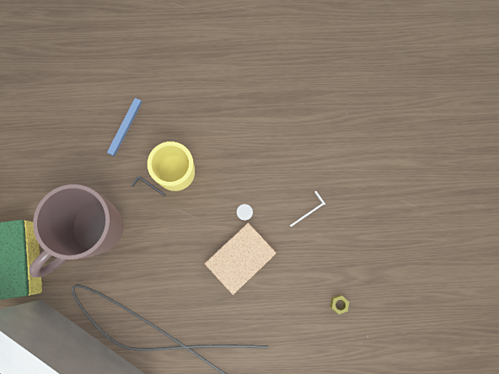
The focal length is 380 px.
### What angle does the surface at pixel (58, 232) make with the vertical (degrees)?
6 degrees

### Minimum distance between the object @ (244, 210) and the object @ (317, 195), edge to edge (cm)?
4.8 cm

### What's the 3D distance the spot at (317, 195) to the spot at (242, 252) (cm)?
11.9 cm

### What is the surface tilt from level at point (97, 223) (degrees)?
0 degrees

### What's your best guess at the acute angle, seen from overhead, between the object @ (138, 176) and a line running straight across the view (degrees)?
34 degrees

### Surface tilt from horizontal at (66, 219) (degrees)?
83 degrees

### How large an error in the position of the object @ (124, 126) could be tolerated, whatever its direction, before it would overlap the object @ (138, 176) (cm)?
4.0 cm

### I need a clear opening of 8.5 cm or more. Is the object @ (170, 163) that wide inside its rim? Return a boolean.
false

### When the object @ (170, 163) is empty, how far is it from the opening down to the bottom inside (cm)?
4.1 cm

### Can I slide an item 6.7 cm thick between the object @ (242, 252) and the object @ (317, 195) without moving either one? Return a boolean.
false

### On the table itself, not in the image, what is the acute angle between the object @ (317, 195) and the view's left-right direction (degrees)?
34 degrees

